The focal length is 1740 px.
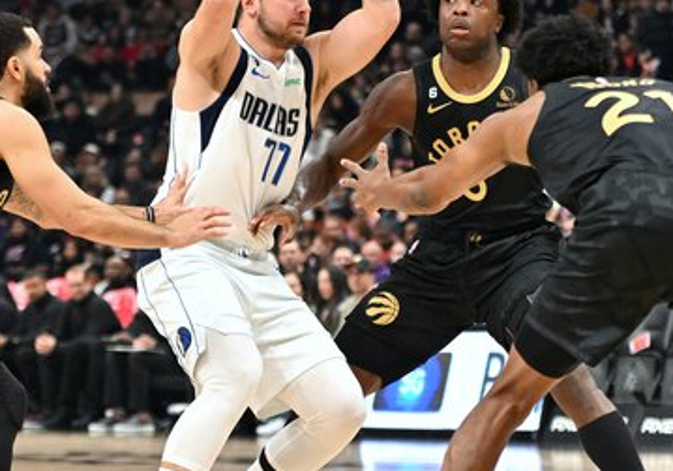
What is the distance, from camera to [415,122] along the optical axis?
23.7ft

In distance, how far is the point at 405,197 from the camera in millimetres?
5935

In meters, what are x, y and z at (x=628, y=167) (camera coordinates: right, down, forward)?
(0.93, -0.22, 5.54)

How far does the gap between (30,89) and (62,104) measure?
54.0 feet

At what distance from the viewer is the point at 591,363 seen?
552 centimetres

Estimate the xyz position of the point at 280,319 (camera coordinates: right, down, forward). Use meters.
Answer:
(-0.21, 0.31, 6.44)

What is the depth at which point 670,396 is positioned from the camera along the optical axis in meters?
13.6

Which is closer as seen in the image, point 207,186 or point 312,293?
point 207,186

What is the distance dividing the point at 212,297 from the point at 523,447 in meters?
7.91

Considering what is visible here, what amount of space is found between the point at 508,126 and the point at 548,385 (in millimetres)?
857

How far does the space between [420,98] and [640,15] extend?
13.7 meters

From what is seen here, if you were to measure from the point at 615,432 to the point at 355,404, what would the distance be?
1005mm

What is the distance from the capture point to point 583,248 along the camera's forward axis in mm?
5535

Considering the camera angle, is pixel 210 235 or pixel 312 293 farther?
pixel 312 293

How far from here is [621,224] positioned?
5.47 meters

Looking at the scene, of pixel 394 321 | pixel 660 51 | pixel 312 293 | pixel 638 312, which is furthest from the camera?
pixel 660 51

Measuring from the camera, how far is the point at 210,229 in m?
5.94

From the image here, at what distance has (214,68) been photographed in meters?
6.31

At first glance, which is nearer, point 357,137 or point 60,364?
point 357,137

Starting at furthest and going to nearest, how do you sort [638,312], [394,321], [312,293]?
[312,293]
[394,321]
[638,312]

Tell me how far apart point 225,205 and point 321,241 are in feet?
32.6

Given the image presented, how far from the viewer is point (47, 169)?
5892 millimetres

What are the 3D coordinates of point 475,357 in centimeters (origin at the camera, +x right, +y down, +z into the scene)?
(112, 99, 1411)
